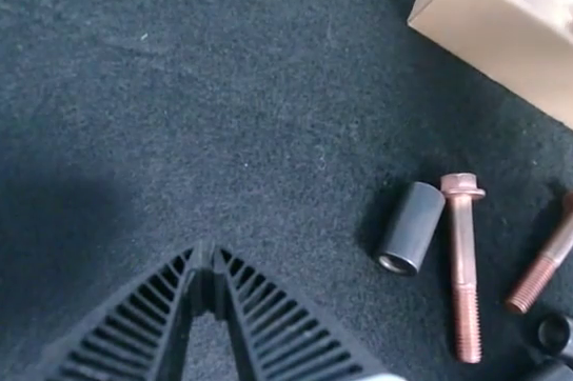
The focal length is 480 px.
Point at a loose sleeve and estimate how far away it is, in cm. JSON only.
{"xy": [412, 228], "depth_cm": 17.8}
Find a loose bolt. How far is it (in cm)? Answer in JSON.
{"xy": [465, 264], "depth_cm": 18.4}
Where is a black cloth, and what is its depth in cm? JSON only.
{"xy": [87, 69], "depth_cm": 16.8}
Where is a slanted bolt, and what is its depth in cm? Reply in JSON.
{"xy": [552, 248], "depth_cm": 19.8}
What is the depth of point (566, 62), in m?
0.204
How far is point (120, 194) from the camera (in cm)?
15.9
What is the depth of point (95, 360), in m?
0.086
